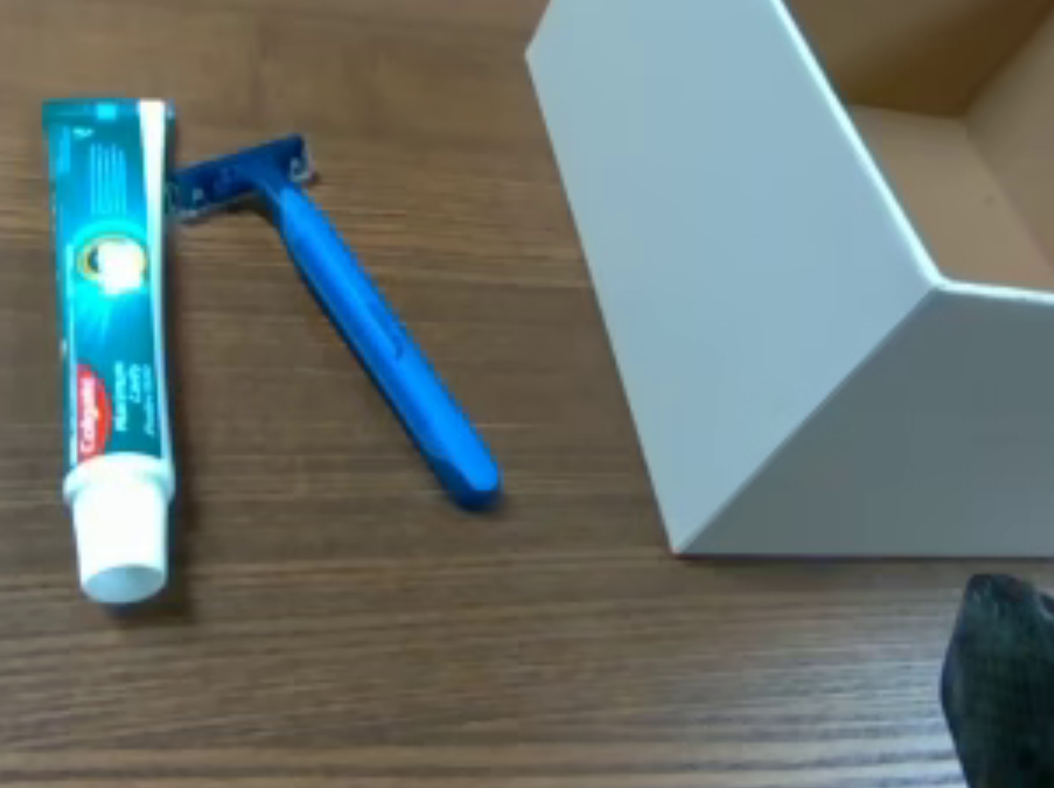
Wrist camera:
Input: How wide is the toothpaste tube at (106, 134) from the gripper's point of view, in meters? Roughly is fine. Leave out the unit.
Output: 0.02
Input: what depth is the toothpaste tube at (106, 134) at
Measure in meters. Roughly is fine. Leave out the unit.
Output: 0.29
